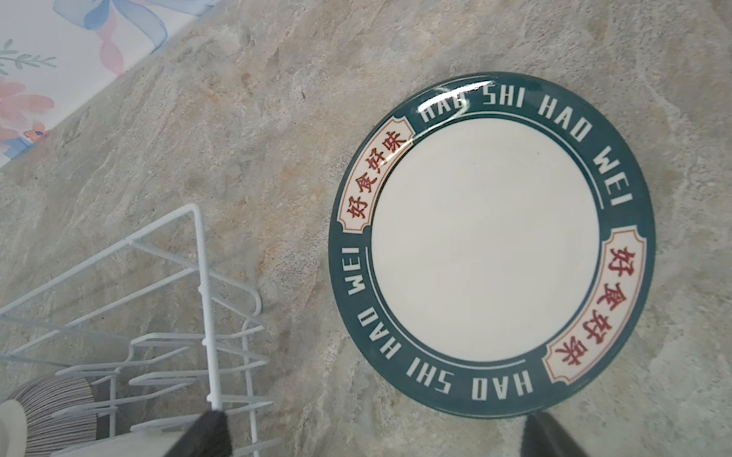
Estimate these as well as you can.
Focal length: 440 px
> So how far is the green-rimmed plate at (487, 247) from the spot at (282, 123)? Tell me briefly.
The distance is about 21.6 cm.
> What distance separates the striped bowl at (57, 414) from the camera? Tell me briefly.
Roughly 37.2 cm from the viewpoint.
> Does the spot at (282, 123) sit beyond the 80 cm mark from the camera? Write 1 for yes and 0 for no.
0
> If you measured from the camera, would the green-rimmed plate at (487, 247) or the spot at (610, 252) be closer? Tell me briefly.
The spot at (610, 252) is nearer the lens.
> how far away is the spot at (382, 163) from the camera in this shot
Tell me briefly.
32.0 cm.
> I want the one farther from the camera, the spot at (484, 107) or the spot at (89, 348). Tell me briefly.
the spot at (89, 348)
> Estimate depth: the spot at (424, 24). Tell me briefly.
Close to 34.6 cm.
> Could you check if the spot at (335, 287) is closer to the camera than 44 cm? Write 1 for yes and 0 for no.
1
